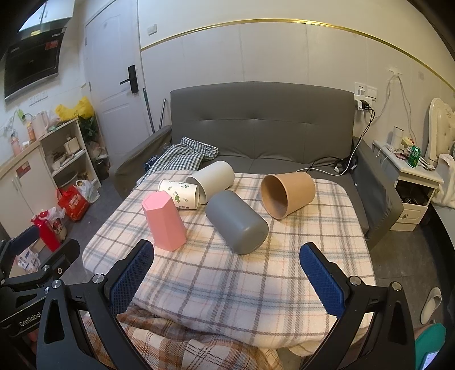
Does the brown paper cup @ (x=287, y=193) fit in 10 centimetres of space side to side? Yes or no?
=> Yes.
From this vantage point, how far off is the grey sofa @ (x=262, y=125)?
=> 92.3 centimetres.
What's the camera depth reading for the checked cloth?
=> 92.4 centimetres.
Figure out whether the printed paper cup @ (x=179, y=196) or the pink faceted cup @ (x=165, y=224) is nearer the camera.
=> The pink faceted cup.
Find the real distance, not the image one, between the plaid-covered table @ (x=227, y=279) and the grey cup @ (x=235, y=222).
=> 9.0 centimetres.
